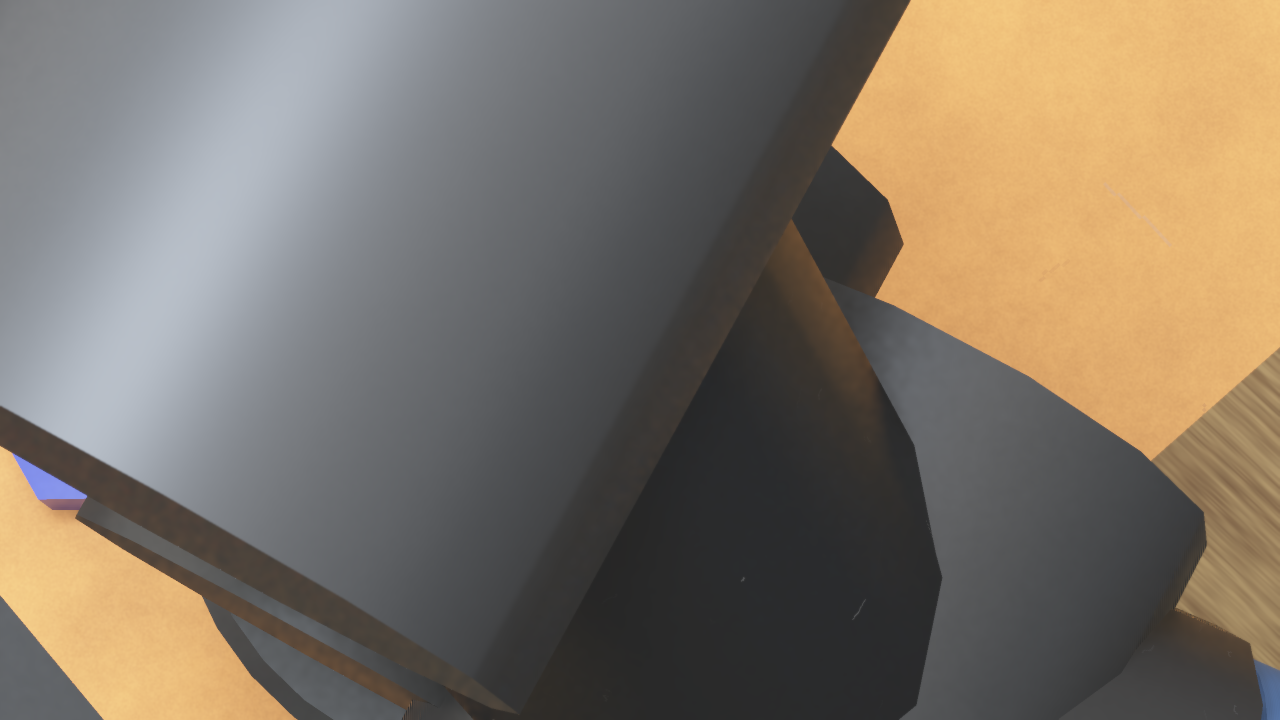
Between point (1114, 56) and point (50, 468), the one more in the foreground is point (50, 468).
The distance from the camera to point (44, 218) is 0.33 m.
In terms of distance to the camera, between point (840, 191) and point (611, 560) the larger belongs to point (840, 191).
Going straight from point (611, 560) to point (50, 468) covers 0.08 m.
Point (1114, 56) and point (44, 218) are 0.39 m apart.
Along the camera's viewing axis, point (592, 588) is 0.41 m out.
